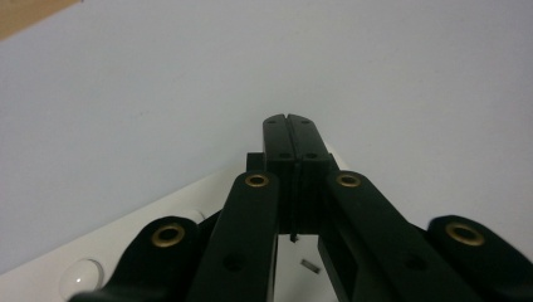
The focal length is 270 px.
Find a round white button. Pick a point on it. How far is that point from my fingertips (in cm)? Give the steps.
Where the fingertips would meet: at (278, 139), depth ≈ 10.8 cm
Round white button: at (82, 277), depth ≈ 10.2 cm
Ahead = object depth - fingertip depth = 10.2 - 10.8 = -0.6 cm
Right of the fingertips ≈ -7.4 cm
Down from the fingertips ≈ 5.2 cm
Distance = √(ahead² + right² + down²) = √((-0.6)² + (-7.4)² + 5.2²) = 9.1 cm
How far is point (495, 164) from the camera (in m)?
0.162
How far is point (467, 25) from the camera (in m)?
0.224
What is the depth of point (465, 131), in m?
0.173
